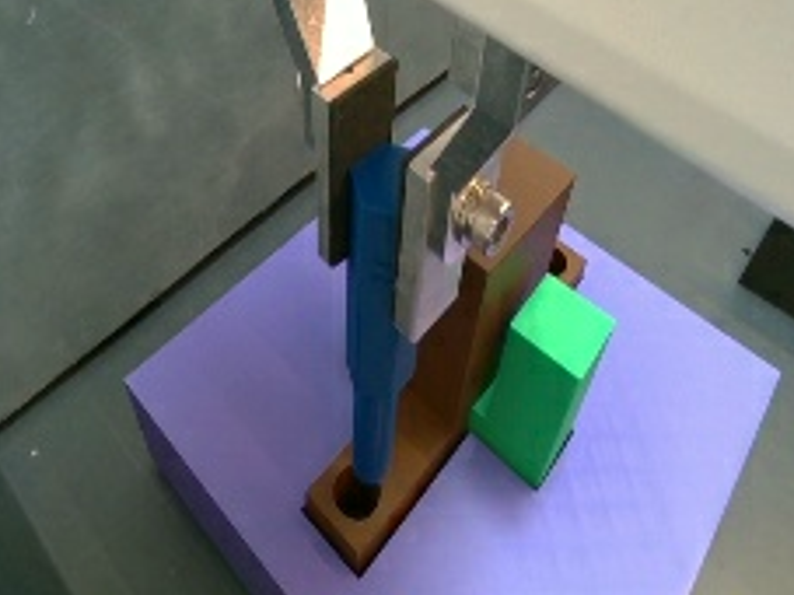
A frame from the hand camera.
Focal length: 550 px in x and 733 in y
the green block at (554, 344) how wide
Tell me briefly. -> Looks like 1.2 inches.
